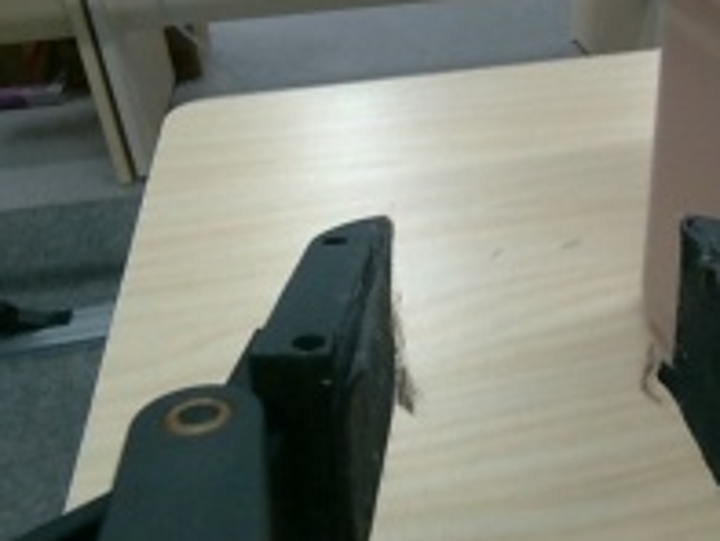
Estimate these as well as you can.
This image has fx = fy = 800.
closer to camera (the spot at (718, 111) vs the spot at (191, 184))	the spot at (718, 111)
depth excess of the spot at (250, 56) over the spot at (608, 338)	203.5 cm
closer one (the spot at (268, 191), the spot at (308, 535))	the spot at (308, 535)
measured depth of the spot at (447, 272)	32.8 cm
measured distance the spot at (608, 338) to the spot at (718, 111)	10.5 cm
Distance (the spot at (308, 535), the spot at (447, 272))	25.4 cm
